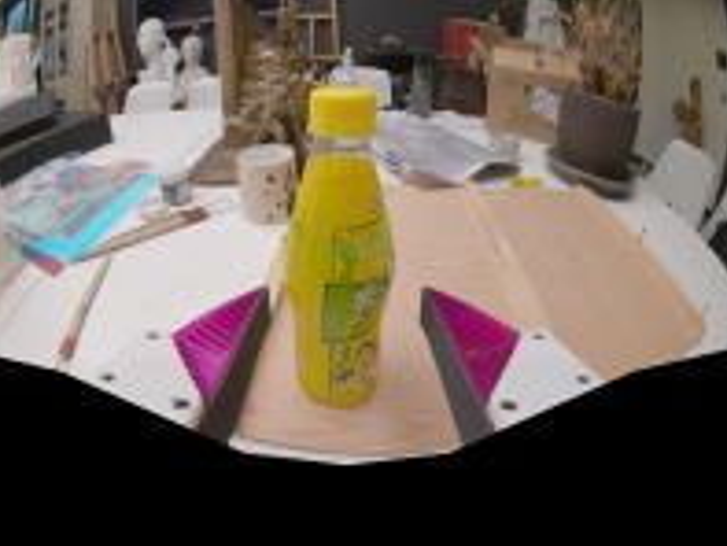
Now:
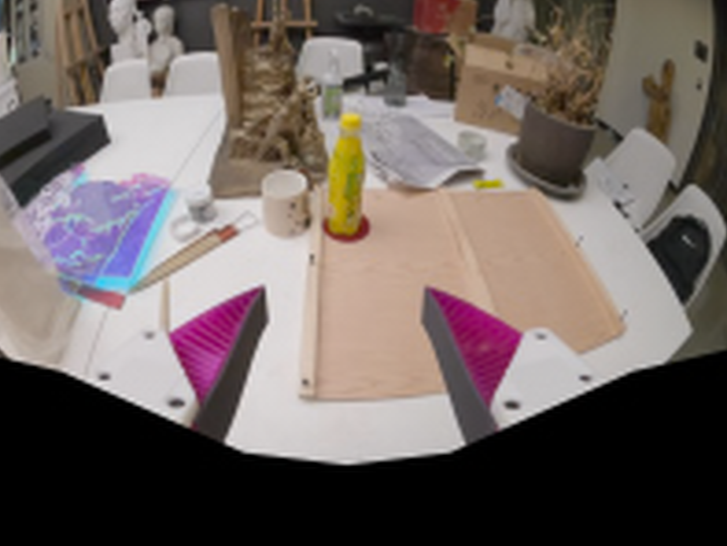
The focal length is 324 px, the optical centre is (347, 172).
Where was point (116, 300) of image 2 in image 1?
[55, 267]
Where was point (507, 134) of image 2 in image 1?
[543, 142]
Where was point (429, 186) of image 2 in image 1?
[453, 180]
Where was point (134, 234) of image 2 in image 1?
[95, 207]
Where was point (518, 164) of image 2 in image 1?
[559, 160]
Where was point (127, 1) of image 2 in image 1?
[156, 28]
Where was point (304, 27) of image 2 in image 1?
[332, 61]
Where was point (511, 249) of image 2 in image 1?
[561, 246]
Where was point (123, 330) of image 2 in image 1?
[50, 296]
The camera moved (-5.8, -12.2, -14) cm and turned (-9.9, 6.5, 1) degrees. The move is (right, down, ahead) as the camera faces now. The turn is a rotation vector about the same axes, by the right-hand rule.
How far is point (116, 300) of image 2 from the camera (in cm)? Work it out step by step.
Match in image 1: (55, 267)
Lens distortion: too large to triangulate
Depth: about 40.6 cm
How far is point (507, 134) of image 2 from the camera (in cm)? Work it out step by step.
Match in image 1: (543, 142)
Lens distortion: too large to triangulate
Depth: about 105.1 cm
